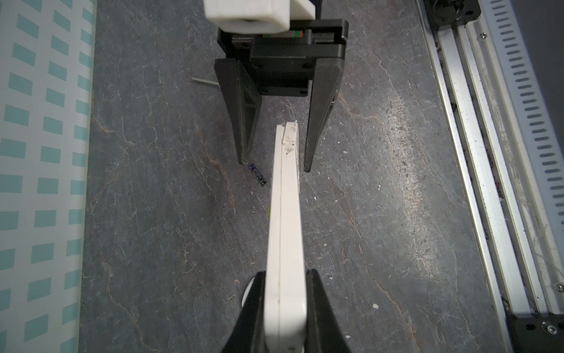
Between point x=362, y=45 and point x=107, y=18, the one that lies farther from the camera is point x=107, y=18.
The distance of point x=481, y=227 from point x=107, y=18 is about 86.2 centimetres.
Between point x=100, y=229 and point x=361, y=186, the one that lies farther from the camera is point x=100, y=229.
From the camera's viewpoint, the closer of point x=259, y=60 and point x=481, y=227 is point x=259, y=60.
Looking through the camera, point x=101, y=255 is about 39.3 centimetres away.
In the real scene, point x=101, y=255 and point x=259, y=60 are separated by 48.3 centimetres, point to point.
